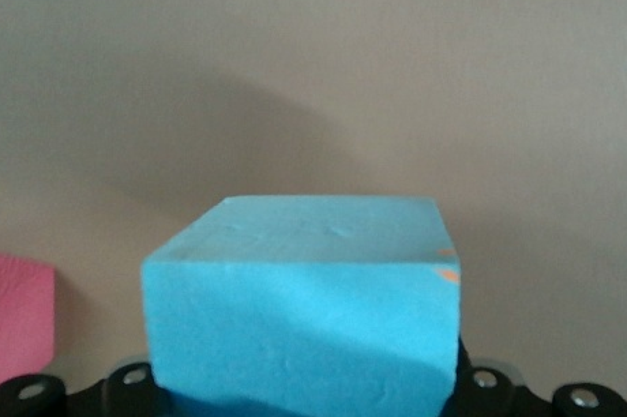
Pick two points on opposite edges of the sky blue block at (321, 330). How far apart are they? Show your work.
Actual size ≈ 5.8 cm
Edge pixels: (147, 330), (458, 330)
Apparent size = 458 − 147 = 311 px
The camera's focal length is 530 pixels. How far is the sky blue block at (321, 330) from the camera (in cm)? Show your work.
Distance from the camera = focal length × actual size / apparent size = 530 × 5.8 / 311 = 9.9 cm
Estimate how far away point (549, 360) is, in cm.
26.4
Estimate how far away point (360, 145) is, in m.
0.251
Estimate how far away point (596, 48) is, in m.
0.230
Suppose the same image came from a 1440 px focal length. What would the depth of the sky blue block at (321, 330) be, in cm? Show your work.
Distance from the camera = focal length × actual size / apparent size = 1440 × 5.8 / 311 = 26.9 cm
